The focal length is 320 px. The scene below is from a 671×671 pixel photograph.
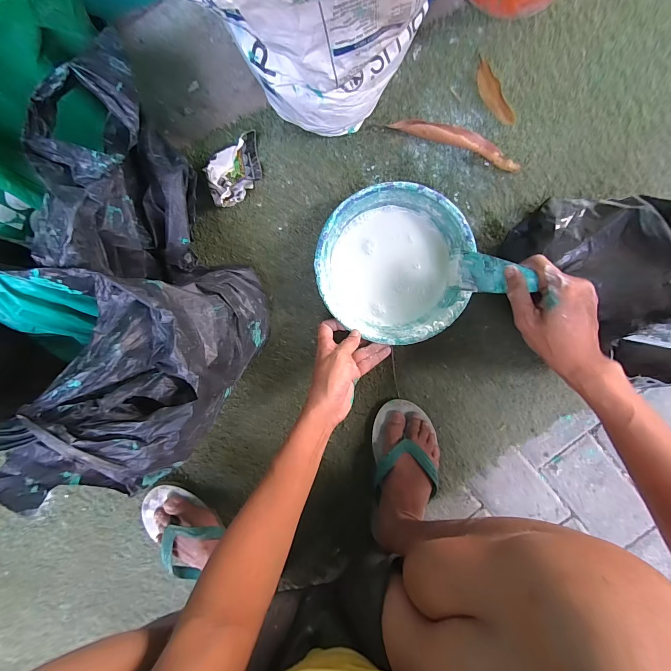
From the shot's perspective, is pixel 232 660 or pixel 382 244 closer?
pixel 232 660

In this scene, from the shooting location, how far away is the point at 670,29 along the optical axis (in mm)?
441

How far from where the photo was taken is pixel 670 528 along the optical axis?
0.285 metres

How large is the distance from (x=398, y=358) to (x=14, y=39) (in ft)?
1.637

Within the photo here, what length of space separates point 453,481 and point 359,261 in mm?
386

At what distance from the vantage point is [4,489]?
0.898 ft

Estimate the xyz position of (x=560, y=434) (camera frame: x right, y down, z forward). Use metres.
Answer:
(0.364, 0.160, 0.525)

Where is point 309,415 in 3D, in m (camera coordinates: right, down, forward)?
(-0.028, 0.086, 0.349)

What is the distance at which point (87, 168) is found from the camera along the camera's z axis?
235 mm

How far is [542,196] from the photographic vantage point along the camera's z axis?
1.523 ft

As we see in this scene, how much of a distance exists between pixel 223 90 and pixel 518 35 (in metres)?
0.410

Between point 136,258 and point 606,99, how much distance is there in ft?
2.112

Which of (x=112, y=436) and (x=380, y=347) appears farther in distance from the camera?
(x=380, y=347)

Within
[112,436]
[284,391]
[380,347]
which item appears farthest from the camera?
[284,391]

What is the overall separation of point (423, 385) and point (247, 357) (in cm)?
27.0

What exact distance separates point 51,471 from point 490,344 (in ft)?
1.776

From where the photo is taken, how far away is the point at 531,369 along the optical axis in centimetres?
49.8

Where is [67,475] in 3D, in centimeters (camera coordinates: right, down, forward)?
(-23.4, 12.3, 28.4)

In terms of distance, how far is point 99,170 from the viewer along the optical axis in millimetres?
235

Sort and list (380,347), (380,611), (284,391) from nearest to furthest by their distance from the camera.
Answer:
(380,611)
(380,347)
(284,391)

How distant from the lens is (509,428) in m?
0.518

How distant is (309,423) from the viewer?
345 mm

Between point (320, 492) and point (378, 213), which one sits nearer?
point (378, 213)
